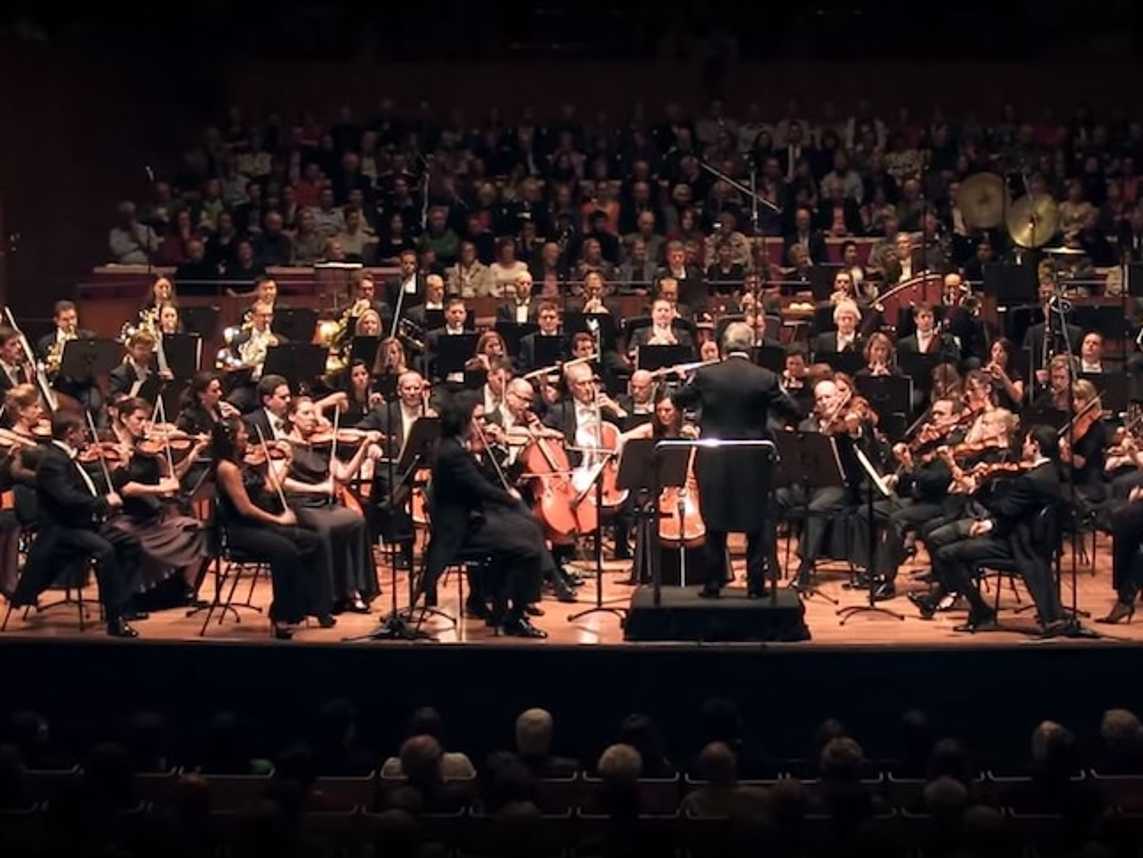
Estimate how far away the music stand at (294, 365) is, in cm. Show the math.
Opposite edges: (262, 365), (326, 365)
True span ≈ 34.9 cm
Span in pixels = 326 − 262 = 64 px
Focal length ≈ 2100 px
Distance from the camera = focal length × true span / span in pixels = 2100 × 34.9 / 64 = 1145.2 cm
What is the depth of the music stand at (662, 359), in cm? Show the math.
Opposite edges: (637, 357), (697, 357)
True span ≈ 33.1 cm
Span in pixels = 697 − 637 = 60 px
Distance from the camera = focal length × true span / span in pixels = 2100 × 33.1 / 60 = 1158.5 cm
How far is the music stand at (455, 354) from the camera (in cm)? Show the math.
Opposite edges: (428, 350), (475, 350)
True span ≈ 26.3 cm
Span in pixels = 475 − 428 = 47 px
Distance from the camera = focal length × true span / span in pixels = 2100 × 26.3 / 47 = 1175.1 cm
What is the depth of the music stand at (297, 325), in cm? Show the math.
Opposite edges: (271, 325), (317, 325)
True span ≈ 28.0 cm
Span in pixels = 317 − 271 = 46 px
Distance from the camera = focal length × true span / span in pixels = 2100 × 28.0 / 46 = 1278.3 cm
